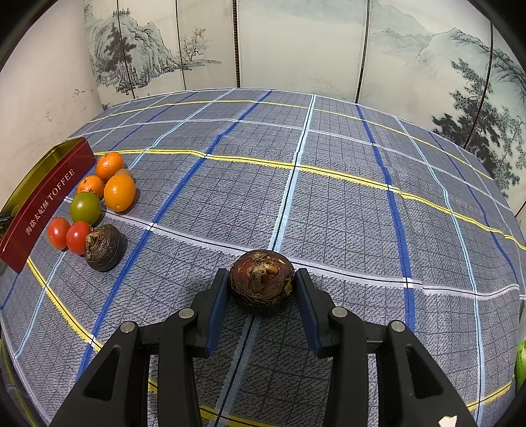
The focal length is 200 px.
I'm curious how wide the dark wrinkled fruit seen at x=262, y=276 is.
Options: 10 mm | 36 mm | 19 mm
36 mm
